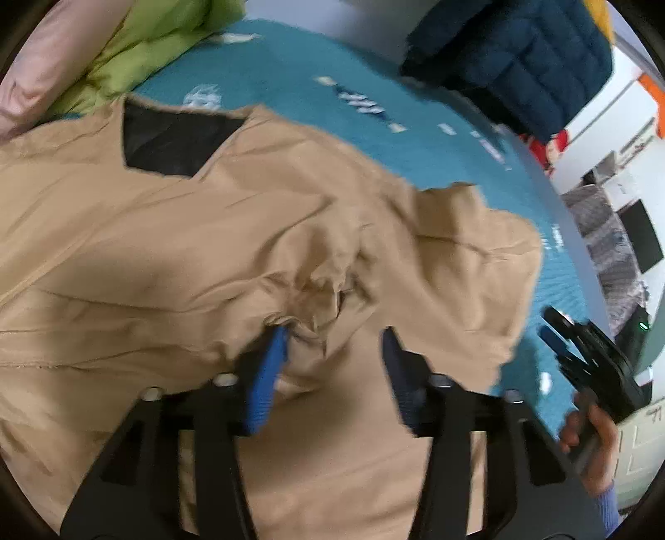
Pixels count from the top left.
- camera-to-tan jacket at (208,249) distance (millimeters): 120
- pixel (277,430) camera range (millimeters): 99
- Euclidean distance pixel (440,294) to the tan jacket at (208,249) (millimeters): 148
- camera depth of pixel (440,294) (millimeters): 165
